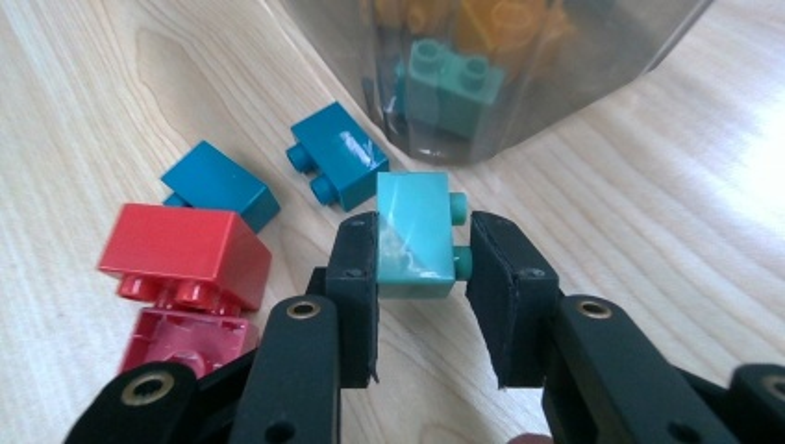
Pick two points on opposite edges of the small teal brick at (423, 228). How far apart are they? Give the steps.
True span ~ 3.0 cm
Opposite edges: (423, 172), (423, 296)
Span in pixels = 296 - 172 = 124 px
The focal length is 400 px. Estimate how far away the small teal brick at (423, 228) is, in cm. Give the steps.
Distance = focal length * true span / span in pixels = 400 * 3.0 / 124 = 9.7 cm
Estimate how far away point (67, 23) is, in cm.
18.6
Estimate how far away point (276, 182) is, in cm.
14.3
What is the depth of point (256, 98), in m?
0.161
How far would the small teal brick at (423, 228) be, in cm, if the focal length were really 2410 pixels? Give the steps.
Distance = focal length * true span / span in pixels = 2410 * 3.0 / 124 = 58.3 cm
